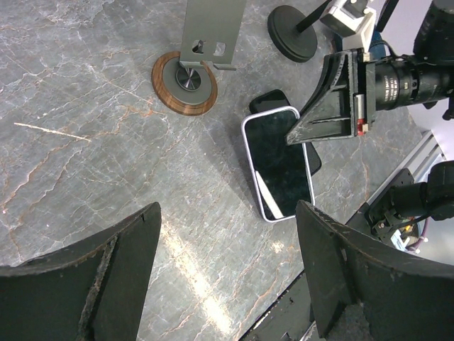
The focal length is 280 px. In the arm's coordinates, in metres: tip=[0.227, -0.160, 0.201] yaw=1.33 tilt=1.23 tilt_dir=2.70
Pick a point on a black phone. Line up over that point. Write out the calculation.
Black phone: at (272, 99)
Where the gripper would land: (148, 234)
Gap right in the picture ≈ 0.175 m
Gap up in the picture ≈ 0.214 m
Picture right, in the arm's axes = (cos(yaw), sin(yaw)) = (cos(1.33), sin(1.33)) = (0.238, 0.971)
Picture up, in the arm's axes = (-sin(yaw), cos(yaw)) = (-0.971, 0.238)
Move = gap right × picture right + gap up × picture up = 0.175 × (0.238, 0.971) + 0.214 × (-0.971, 0.238) = (-0.166, 0.221) m
New position = tip + move = (0.227, -0.160) + (-0.166, 0.221) = (0.061, 0.061) m
Length of the move = √((-0.166)² + 0.221²) = 0.276 m
Lined up before the move (within 0.02 m)? 0.276 ≥ 0.02, so no
